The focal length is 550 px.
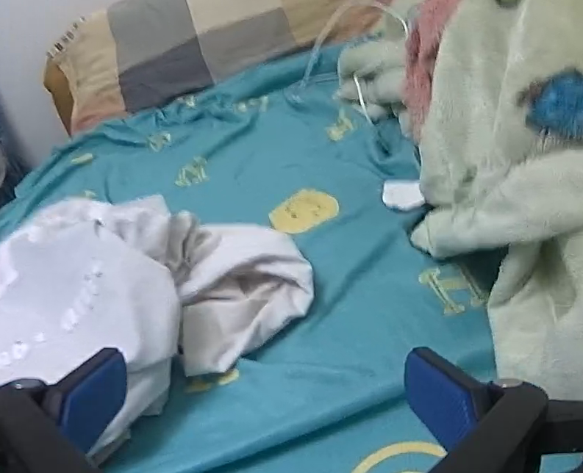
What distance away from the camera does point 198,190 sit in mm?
643

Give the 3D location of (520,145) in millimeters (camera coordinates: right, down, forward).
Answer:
(130, -52, 290)

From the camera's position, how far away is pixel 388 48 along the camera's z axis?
2.225 feet

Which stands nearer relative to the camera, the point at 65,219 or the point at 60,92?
the point at 65,219

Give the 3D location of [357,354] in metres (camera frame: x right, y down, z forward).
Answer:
(0.045, 0.079, 0.360)

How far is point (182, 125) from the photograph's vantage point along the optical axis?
0.86 metres

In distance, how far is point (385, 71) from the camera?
65.9cm

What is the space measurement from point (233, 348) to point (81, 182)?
533 millimetres

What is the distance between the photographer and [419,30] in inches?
22.76

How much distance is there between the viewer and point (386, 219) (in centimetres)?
49.7

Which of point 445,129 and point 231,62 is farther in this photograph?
point 231,62

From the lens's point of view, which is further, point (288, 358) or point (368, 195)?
point (368, 195)

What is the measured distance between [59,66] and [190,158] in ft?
2.00

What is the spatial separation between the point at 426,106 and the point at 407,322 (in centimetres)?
28.6

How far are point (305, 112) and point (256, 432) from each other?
1.774 feet

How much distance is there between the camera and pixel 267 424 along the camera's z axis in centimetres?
31.7

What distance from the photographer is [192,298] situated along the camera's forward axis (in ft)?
1.32

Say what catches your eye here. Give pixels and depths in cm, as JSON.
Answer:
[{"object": "checked pillow", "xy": [226, 28], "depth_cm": 97.8}, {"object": "shirt", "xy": [81, 300], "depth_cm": 35.3}, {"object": "sheet", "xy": [330, 271], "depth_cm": 44.2}]
